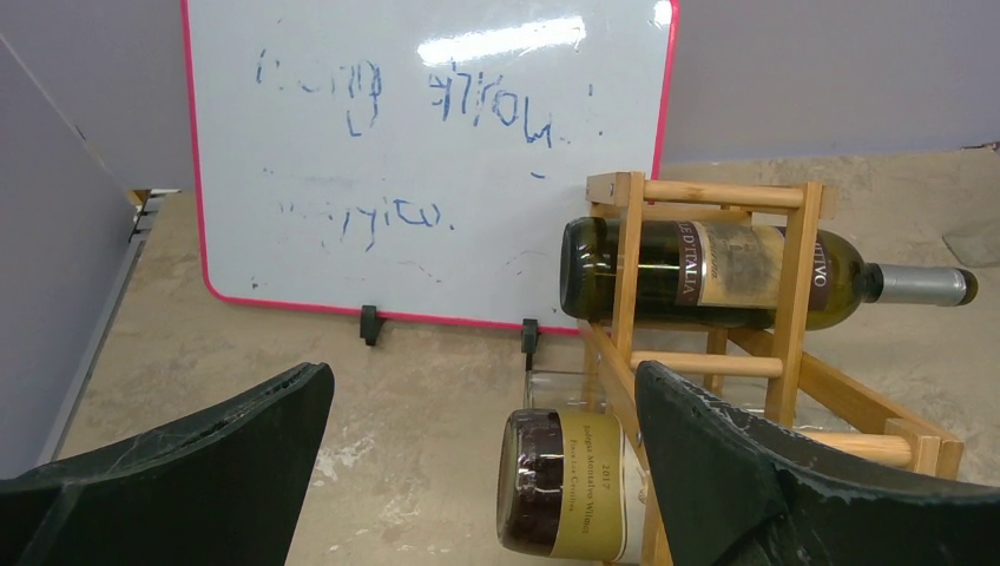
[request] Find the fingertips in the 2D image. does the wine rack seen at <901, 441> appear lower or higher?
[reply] The wine rack seen at <901, 441> is lower in the 2D image.
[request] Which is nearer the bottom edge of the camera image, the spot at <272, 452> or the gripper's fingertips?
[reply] The spot at <272, 452> is closer to the bottom edge than the gripper's fingertips.
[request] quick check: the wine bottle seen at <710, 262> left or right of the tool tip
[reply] I'm going with right.
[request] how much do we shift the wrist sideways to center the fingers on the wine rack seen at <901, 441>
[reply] Roughly 17.3 cm to the right.
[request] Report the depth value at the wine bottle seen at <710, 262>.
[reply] 32.9 cm or so.
